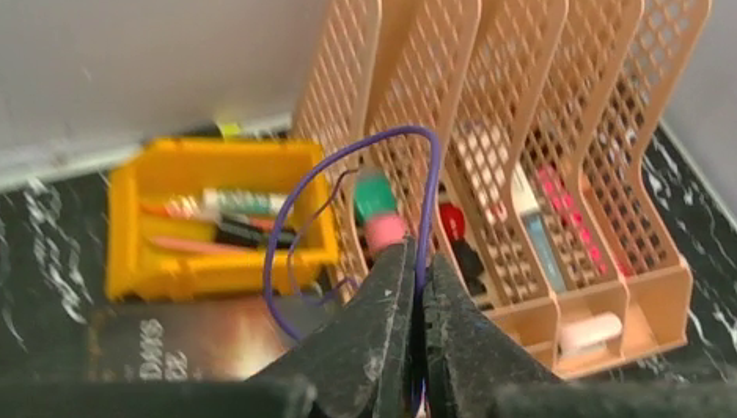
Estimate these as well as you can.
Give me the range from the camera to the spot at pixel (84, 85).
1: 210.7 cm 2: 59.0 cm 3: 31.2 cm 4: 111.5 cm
2
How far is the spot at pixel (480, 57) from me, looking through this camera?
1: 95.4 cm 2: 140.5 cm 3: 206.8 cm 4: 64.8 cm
4
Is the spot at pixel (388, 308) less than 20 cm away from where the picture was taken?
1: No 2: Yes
2
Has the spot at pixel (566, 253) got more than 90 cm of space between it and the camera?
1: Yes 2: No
2
